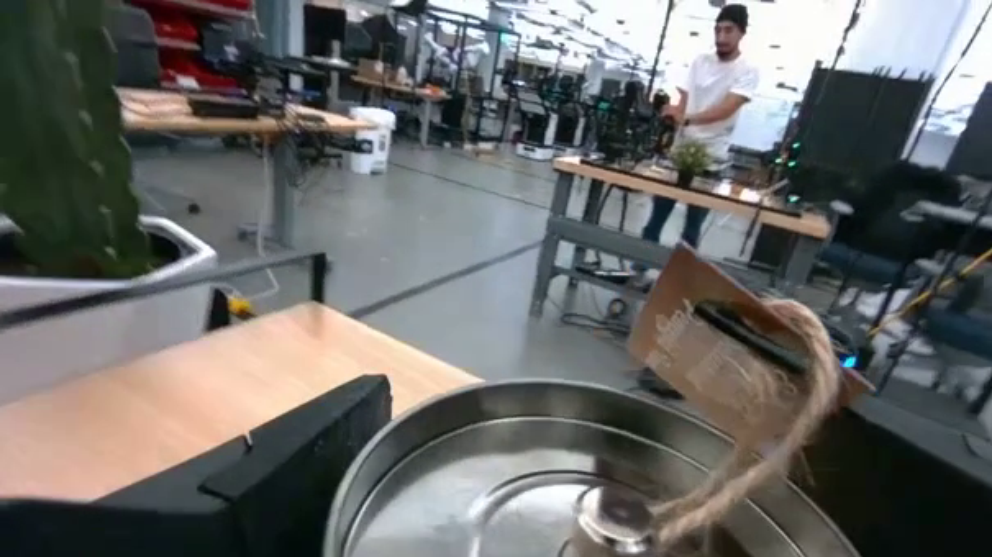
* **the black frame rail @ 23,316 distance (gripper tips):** 21.1 cm.
